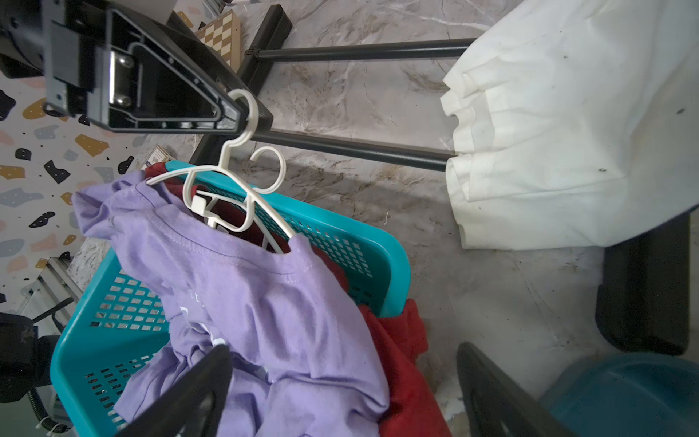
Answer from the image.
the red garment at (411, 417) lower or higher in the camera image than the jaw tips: lower
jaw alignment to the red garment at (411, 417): 3.5 centimeters right; 6.0 centimeters down
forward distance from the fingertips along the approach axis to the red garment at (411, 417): 1.0 centimeters
